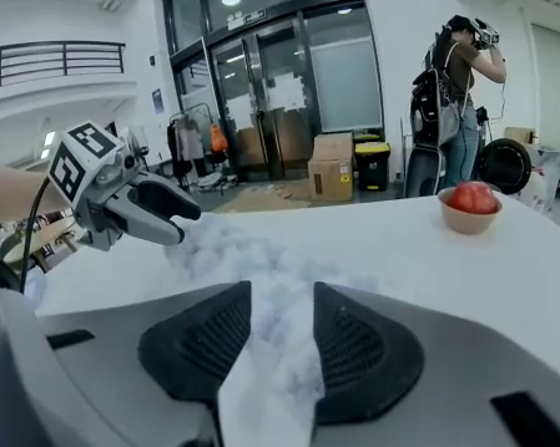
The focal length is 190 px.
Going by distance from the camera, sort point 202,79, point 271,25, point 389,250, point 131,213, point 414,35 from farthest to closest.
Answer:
point 202,79 → point 271,25 → point 414,35 → point 389,250 → point 131,213

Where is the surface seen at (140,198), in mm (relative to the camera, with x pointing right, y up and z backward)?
(-202, 29, -236)

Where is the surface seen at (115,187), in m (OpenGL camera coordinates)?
(-0.207, 0.037, -0.191)

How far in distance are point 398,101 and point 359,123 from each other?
0.639m

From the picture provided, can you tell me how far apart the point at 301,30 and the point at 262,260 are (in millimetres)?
3125

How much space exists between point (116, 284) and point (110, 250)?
0.199 metres

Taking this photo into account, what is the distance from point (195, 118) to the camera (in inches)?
112.36

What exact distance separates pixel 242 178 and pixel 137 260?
325.5cm

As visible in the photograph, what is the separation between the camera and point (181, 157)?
3035mm

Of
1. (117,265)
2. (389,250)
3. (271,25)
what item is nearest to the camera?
(389,250)

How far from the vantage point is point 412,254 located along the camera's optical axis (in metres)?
0.246

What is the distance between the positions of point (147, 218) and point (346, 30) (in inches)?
122.76

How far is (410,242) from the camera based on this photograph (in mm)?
268

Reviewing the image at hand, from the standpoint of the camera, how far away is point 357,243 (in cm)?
29.3

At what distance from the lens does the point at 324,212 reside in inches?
16.19

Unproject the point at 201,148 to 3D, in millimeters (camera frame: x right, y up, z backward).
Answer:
(-1444, 1324, -3103)

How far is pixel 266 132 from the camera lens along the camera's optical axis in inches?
111.86

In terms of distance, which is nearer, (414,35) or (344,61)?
(414,35)

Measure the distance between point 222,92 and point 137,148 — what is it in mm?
1827

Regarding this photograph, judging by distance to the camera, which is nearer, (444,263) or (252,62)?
(444,263)

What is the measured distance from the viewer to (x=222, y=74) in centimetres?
252.0

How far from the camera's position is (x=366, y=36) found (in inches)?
63.64

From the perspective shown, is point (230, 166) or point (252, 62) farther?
point (230, 166)
